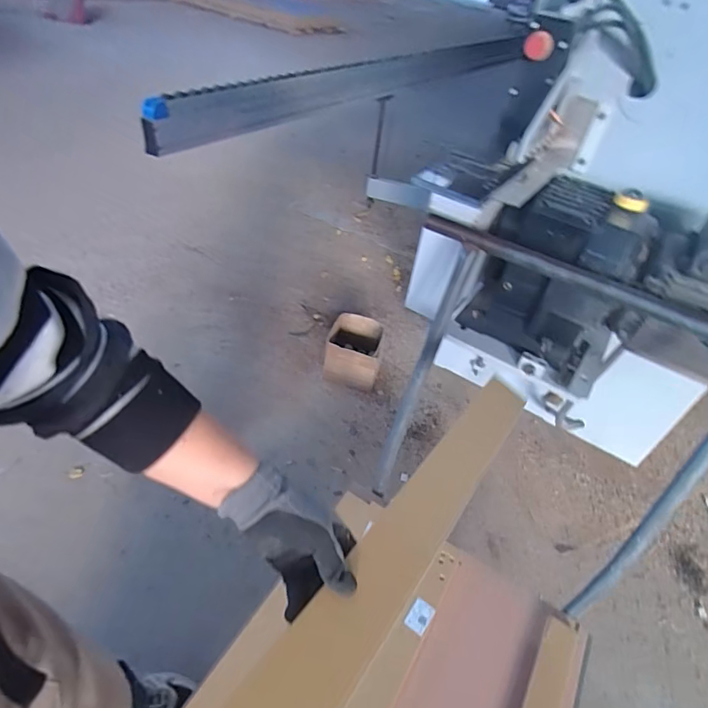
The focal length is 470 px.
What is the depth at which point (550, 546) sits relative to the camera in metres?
1.36

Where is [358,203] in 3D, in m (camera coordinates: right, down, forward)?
(0.024, -0.874, 2.705)

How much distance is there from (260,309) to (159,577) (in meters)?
1.08

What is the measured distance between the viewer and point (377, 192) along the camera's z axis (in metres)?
2.00

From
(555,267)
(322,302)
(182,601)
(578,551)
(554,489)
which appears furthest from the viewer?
(322,302)

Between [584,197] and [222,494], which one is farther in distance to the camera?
[584,197]

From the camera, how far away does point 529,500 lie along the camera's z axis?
1.46 m

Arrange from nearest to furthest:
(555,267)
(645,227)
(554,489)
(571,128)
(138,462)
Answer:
(138,462) → (555,267) → (645,227) → (571,128) → (554,489)

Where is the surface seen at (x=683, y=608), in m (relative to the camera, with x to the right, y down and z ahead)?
(0.893, 0.690, 1.265)

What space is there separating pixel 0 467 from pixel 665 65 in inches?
75.43

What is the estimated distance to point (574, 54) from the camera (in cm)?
93.5

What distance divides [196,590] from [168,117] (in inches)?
44.53

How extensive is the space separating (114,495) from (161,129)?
97.3 centimetres

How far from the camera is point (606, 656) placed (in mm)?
1156

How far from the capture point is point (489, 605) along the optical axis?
0.98 meters

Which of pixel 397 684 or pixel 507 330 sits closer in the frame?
pixel 397 684

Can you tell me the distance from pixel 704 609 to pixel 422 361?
111.9cm

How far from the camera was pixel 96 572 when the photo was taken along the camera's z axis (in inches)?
47.01

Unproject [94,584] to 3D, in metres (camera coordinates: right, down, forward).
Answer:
(-0.652, 0.578, 1.172)

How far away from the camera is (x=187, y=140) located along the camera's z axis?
112.3 centimetres

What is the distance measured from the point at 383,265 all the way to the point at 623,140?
4.683 ft

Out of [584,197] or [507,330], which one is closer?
[584,197]

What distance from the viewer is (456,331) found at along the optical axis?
1069 mm
